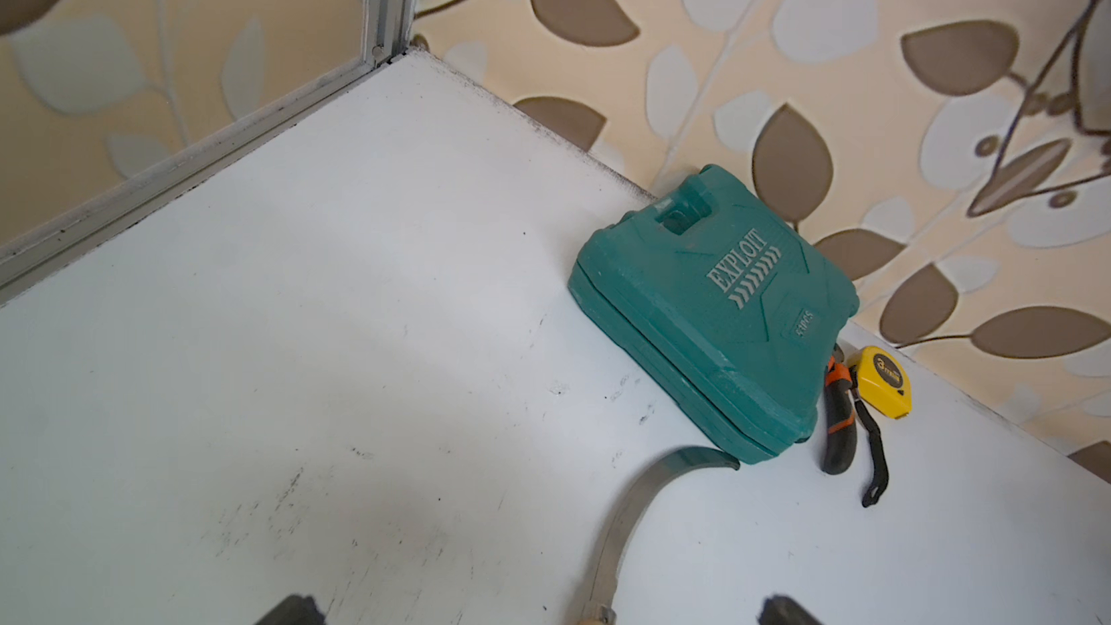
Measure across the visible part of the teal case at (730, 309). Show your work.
True span ≈ 17.8 cm
Edge pixels: (634, 213), (817, 397)
Span in the image = √((817 − 634)² + (397 − 213)²) = 260 px
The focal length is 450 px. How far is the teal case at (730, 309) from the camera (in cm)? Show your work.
Depth = focal length × true span / span in the image = 450 × 17.8 / 260 = 30.8 cm
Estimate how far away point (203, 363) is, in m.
0.223
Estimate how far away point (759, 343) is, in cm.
31.6
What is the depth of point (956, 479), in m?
0.423
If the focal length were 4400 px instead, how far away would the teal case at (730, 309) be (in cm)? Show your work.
Depth = focal length × true span / span in the image = 4400 × 17.8 / 260 = 301.2 cm
